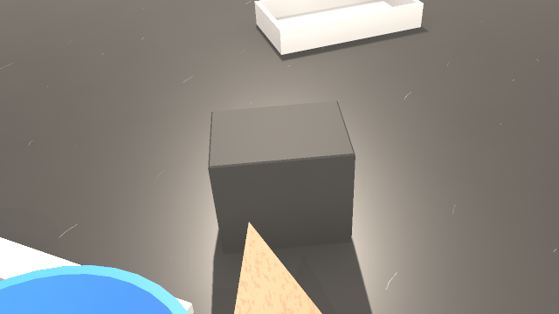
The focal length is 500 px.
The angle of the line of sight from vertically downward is 53°.
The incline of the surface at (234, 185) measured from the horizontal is 90°.
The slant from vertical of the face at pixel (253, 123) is 90°.
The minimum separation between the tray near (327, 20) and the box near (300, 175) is 19.7 centimetres.
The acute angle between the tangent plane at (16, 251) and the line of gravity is 90°.
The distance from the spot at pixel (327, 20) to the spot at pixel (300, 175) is 27.0 centimetres.
